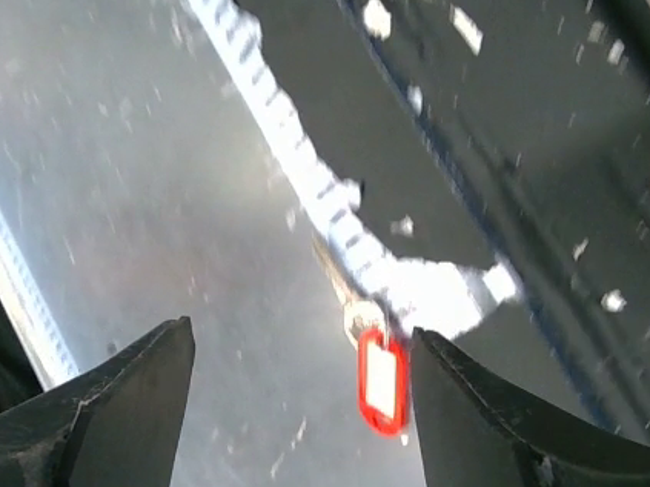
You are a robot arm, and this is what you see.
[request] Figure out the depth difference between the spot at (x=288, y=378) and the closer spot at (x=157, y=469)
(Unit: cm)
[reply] 16.9
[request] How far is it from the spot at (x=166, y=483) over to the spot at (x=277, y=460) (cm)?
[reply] 19.8
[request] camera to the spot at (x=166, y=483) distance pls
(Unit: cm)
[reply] 12.6
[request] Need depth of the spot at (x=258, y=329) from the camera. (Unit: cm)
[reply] 29.1
